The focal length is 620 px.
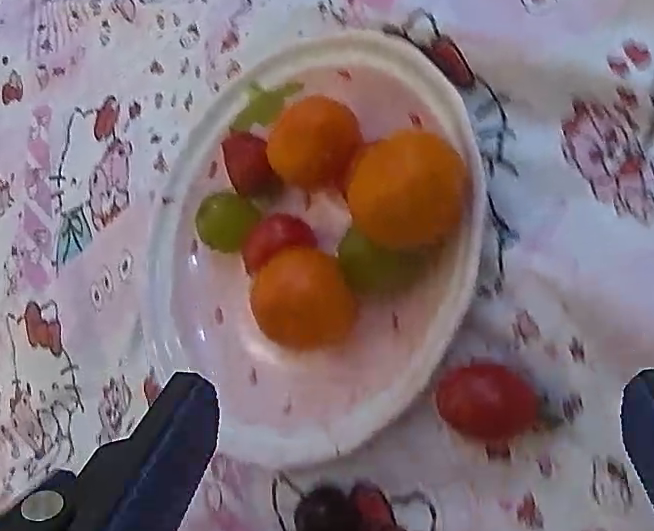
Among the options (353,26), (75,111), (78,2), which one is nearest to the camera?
(353,26)

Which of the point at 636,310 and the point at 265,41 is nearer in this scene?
the point at 636,310

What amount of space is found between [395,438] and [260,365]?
0.085 metres

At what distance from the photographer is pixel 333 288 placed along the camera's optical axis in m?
0.245

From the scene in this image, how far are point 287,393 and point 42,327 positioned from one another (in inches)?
8.95

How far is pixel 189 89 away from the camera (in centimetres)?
35.9

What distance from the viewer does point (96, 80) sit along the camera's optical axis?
1.473ft

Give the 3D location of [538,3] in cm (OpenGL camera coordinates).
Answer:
(8.0, 10.2, -21.4)

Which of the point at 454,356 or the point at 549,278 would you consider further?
the point at 454,356

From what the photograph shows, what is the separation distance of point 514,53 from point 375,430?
0.492 ft

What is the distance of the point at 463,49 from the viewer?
0.229 m

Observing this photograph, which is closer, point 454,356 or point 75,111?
point 454,356

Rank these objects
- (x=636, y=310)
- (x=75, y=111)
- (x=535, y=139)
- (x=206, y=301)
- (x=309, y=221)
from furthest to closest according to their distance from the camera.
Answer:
(x=75, y=111), (x=206, y=301), (x=309, y=221), (x=535, y=139), (x=636, y=310)

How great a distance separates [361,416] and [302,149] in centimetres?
11.5

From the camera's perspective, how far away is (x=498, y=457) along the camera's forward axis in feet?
0.681

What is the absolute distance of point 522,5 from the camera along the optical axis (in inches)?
8.58

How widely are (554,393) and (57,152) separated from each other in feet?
1.355

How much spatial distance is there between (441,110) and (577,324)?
102 millimetres

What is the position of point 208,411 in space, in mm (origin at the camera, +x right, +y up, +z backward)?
(-23, -28, -116)

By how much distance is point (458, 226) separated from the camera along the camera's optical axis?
222mm

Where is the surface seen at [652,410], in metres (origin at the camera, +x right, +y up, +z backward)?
(0.054, -0.026, -0.092)

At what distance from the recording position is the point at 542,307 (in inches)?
7.77

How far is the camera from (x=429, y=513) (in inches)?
8.72
